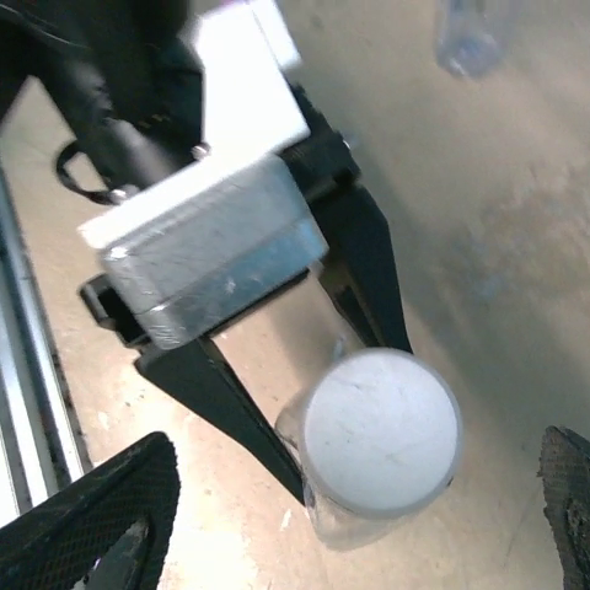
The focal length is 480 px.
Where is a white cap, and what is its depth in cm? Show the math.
Position in the image: (380, 445)
Opposite edges: (343, 506), (421, 363)
Apparent size = √((421 - 343)² + (506 - 363)²) = 163 px
Actual size ≈ 3.8 cm
Distance from the camera = focal length · actual size / apparent size = 480 · 3.8 / 163 = 11.2 cm
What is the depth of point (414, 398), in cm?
11.5
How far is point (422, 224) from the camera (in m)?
0.317
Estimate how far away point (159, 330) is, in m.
0.094
